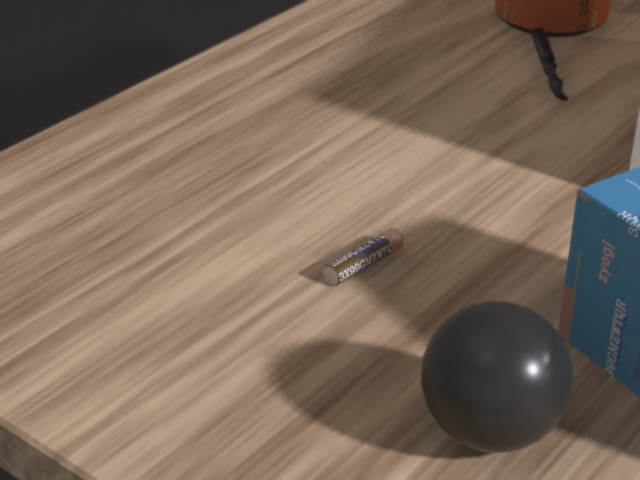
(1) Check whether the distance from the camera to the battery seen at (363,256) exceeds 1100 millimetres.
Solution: No.
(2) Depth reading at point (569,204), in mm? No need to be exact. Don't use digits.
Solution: Six hundred eighteen millimetres.
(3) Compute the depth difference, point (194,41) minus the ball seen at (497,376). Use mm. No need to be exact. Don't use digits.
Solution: Two thousand forty-nine millimetres.
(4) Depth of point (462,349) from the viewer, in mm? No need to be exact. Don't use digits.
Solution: Four hundred forty-three millimetres.
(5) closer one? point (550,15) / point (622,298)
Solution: Point (622,298).
